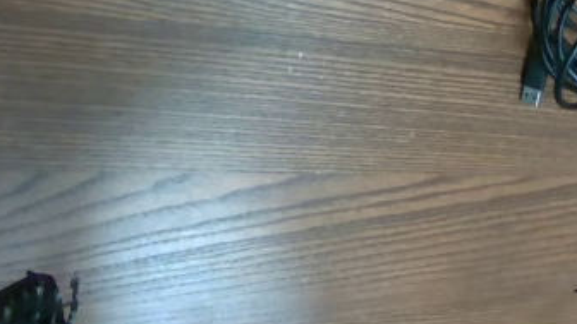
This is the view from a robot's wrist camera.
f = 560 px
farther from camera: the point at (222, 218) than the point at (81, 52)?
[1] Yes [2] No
[1]
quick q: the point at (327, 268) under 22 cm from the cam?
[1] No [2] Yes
[1]
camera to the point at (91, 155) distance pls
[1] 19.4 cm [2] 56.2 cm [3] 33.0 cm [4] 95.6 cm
[3]
